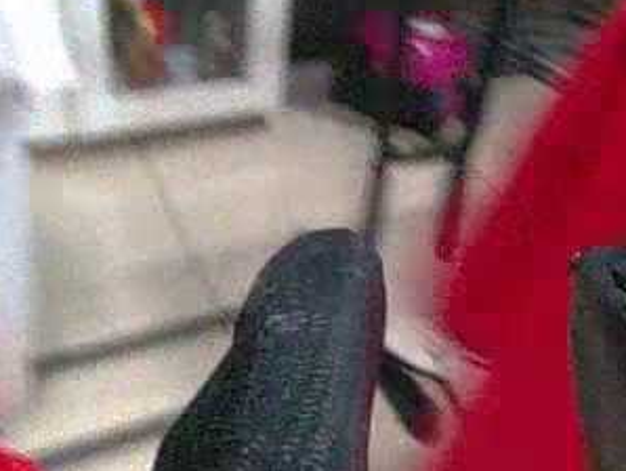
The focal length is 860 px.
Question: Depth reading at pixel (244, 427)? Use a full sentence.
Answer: The scene depth at pixel (244, 427) is 0.065 m.

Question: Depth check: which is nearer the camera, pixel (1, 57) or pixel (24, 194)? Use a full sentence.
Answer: Of pixel (1, 57) and pixel (24, 194), the camera is closer to pixel (1, 57).

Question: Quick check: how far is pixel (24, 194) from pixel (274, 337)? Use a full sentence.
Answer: The segment joining pixel (24, 194) and pixel (274, 337) has a length of 0.741 m.

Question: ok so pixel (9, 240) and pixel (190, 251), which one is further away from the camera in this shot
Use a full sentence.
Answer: Measured from the camera, the farther of pixel (9, 240) and pixel (190, 251) is pixel (190, 251).

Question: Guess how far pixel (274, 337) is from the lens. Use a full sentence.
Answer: Relative to the camera, pixel (274, 337) sits at a depth of 0.073 m.

